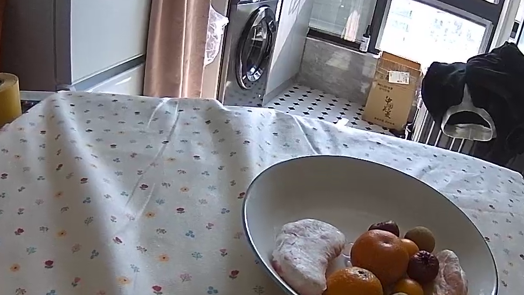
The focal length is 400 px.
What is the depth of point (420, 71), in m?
2.21
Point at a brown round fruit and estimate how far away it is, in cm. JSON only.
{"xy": [375, 251], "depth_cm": 27.0}
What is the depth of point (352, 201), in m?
0.36
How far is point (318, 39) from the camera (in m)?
2.64
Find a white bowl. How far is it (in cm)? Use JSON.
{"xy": [348, 192], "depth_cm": 35.8}
